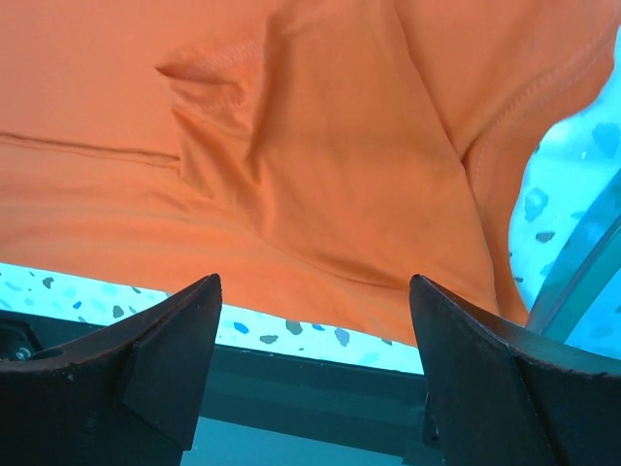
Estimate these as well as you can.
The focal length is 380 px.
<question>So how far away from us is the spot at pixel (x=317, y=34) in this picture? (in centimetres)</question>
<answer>Around 19.9 cm.</answer>
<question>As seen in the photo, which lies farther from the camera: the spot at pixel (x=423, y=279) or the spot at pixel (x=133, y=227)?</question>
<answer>The spot at pixel (x=133, y=227).</answer>
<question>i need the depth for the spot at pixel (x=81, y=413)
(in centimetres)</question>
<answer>Around 6.2 cm.</answer>
